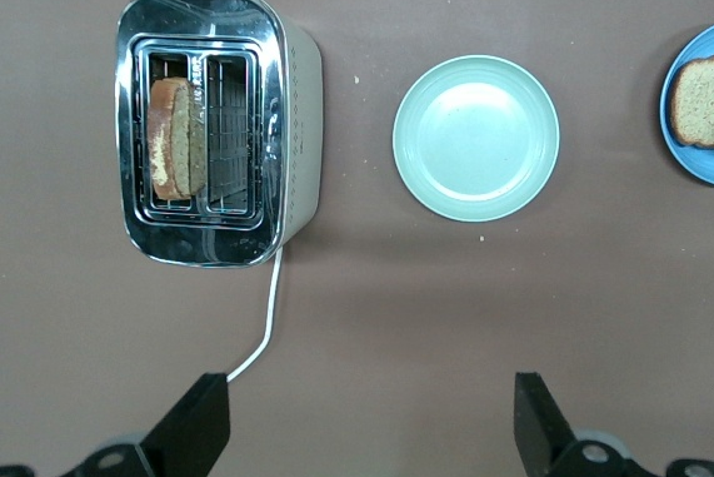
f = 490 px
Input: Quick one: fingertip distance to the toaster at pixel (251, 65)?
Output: Distance is 0.332 meters.
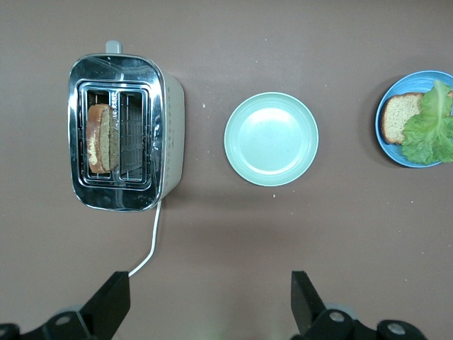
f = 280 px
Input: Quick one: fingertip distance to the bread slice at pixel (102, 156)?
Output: Distance is 0.309 meters.
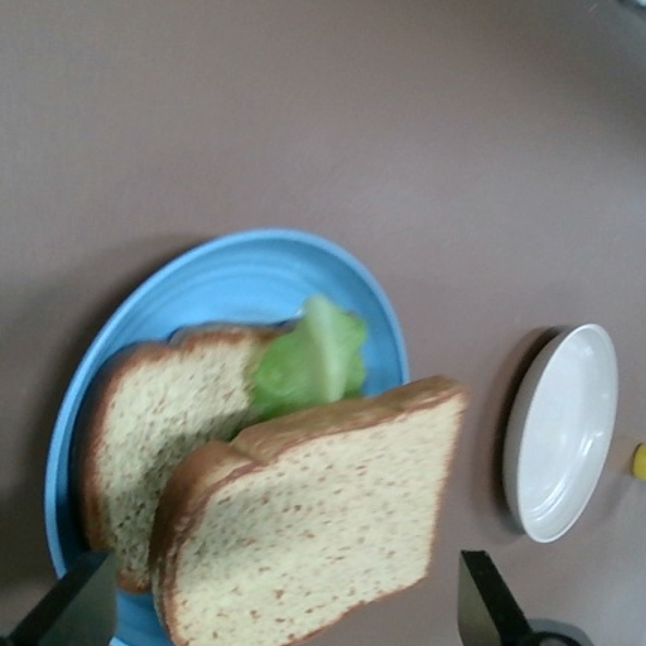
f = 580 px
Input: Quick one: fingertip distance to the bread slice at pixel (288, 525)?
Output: Distance is 0.069 meters.
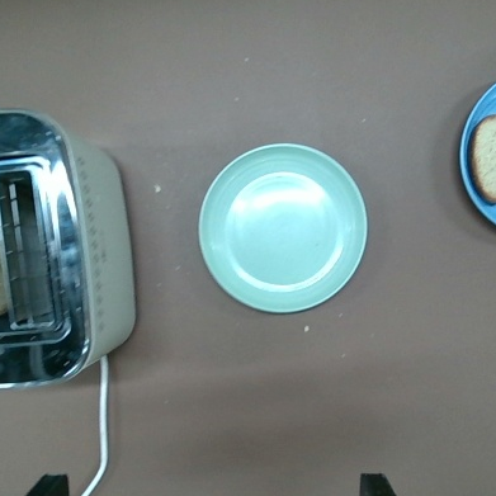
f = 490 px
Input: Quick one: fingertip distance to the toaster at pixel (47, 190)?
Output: Distance is 0.350 meters.
